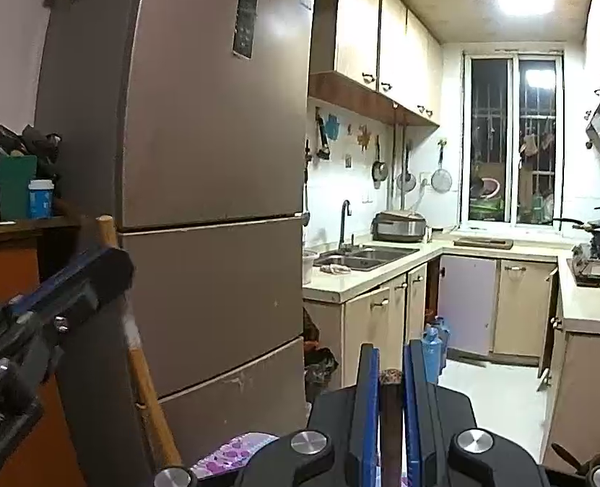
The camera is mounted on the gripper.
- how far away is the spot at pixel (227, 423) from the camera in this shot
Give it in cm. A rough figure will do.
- about 102 cm
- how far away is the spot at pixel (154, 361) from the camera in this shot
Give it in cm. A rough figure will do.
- about 86 cm
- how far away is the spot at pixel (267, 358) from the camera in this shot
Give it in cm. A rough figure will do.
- about 115 cm
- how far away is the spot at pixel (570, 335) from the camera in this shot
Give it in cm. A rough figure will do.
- about 122 cm
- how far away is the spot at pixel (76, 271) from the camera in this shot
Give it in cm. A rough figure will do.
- about 15 cm
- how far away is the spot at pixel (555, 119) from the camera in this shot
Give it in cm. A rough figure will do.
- about 284 cm
